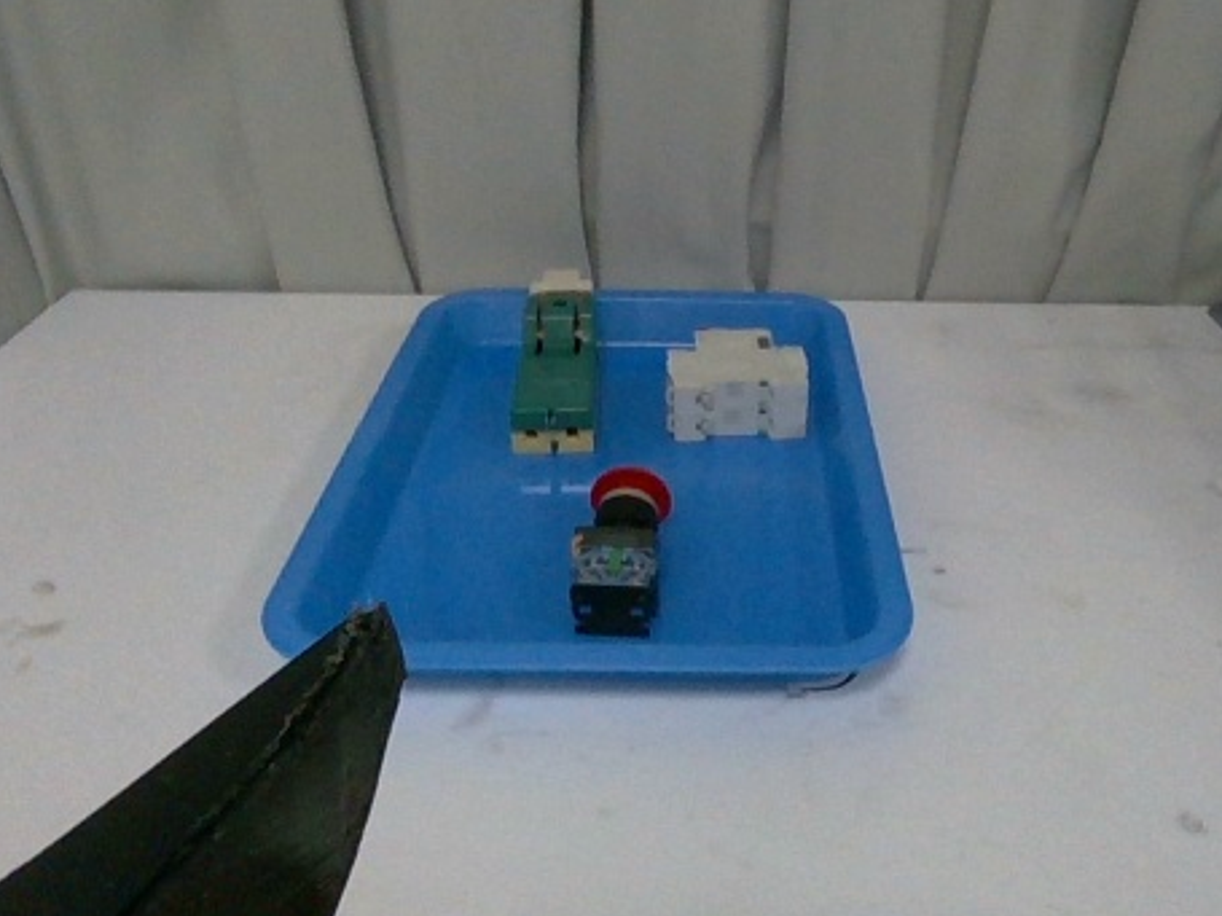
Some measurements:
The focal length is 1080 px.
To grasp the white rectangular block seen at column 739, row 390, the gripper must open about 7.7 centimeters.
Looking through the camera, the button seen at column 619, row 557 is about 46.6 centimeters away.
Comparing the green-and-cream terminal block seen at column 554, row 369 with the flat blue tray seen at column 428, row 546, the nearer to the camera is the flat blue tray.
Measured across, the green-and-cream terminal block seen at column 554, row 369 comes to 4.4 centimeters.
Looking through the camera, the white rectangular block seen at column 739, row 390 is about 58.1 centimeters away.
